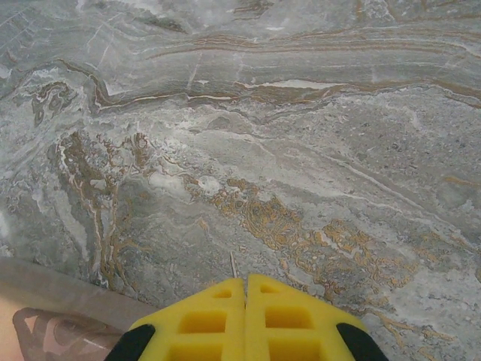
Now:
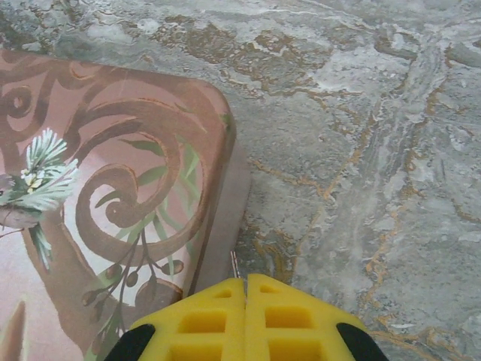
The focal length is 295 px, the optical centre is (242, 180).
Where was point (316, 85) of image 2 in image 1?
[392, 310]
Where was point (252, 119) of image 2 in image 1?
hidden
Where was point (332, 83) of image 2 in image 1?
[413, 313]
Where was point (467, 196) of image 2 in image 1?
out of view
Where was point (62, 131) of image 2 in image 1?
out of view
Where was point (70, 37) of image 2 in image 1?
[133, 181]
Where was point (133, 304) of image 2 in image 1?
out of view
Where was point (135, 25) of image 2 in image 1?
[196, 182]
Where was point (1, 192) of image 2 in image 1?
out of view
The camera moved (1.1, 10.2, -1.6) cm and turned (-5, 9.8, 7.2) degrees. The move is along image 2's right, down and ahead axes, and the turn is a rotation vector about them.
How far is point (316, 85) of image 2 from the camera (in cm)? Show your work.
Same point in image 1: (392, 310)
Lens distortion: small
Corrected for the turn = (392, 310) rotated by (5, -9.8, -7.2) degrees = (341, 258)
Disparity in y = 258 - 85 = 173 px
Pixels from centre = 258 - 180 = 78 px
Depth = (focal length · move down - pixels from centre · move ahead) / disparity = (295 · 10.2 - 78 · (-1.6)) / 173 = (3009 - (-124.8)) / 173 = 3133.8 / 173 = 18.1 cm
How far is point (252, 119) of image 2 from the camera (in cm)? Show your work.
Same point in image 1: hidden, so can't triangulate
Depth by eye ≈ 18.0 cm
